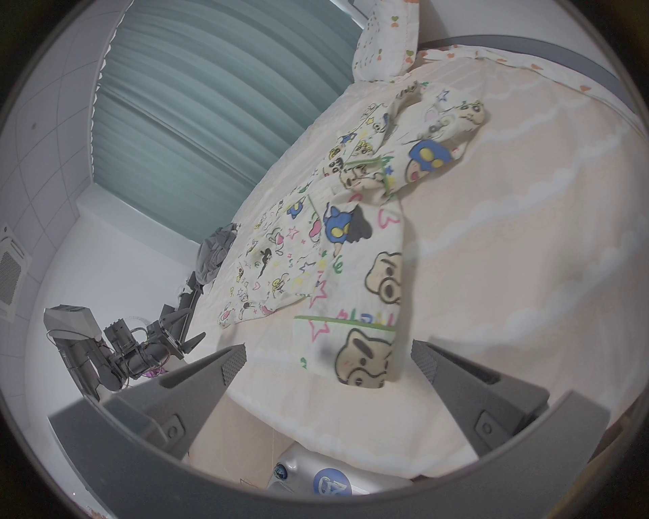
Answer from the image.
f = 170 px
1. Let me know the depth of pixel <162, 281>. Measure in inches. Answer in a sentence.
Pixel <162, 281> appears at a camera distance of 82.6 inches.
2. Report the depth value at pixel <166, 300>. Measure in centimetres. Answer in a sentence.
From where the picture was taken, pixel <166, 300> is about 206.4 centimetres away.
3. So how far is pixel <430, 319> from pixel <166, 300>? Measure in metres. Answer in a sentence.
The distance from pixel <430, 319> to pixel <166, 300> is 3.201 metres.
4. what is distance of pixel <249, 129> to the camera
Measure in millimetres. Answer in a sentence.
Looking through the camera, pixel <249, 129> is about 1249 millimetres away.
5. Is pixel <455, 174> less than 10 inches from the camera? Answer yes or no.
yes
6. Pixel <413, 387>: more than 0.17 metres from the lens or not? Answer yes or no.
no
